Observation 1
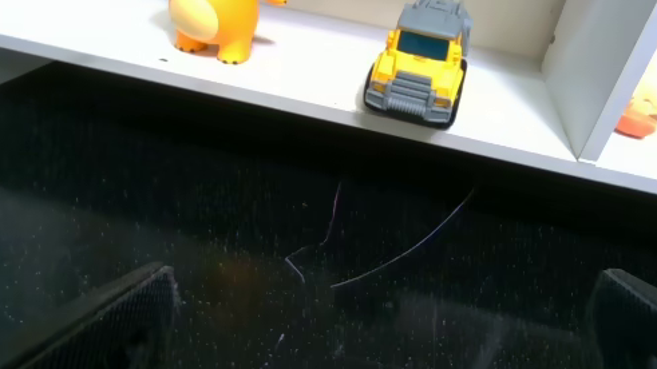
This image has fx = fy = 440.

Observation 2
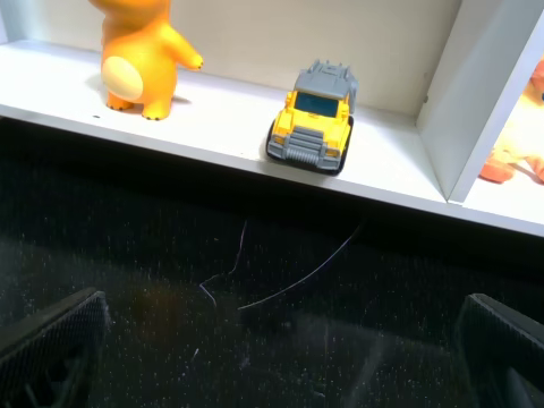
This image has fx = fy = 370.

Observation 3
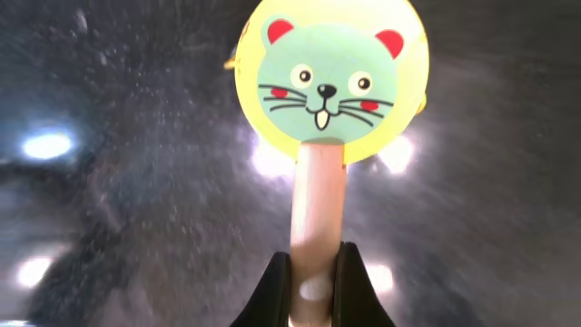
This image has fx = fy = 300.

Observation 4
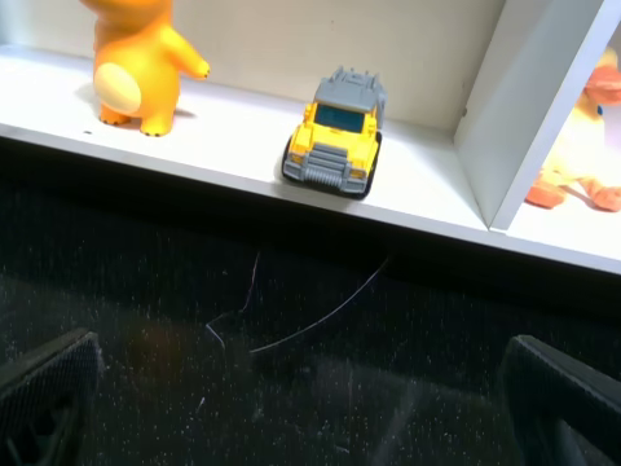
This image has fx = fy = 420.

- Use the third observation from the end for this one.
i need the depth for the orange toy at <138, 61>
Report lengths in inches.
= 11.8
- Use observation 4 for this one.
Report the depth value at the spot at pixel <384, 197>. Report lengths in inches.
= 12.1
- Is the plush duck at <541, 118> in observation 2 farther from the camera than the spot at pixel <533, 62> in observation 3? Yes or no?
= Yes
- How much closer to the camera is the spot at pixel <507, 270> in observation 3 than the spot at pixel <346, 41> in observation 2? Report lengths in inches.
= 7.5
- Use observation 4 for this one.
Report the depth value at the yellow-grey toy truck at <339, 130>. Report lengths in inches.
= 10.8
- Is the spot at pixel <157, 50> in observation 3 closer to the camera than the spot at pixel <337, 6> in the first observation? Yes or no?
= Yes
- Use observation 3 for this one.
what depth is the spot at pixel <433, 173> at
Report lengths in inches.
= 8.0
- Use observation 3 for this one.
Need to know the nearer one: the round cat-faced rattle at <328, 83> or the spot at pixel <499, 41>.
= round cat-faced rattle at <328, 83>
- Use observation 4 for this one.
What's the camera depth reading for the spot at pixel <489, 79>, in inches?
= 14.4
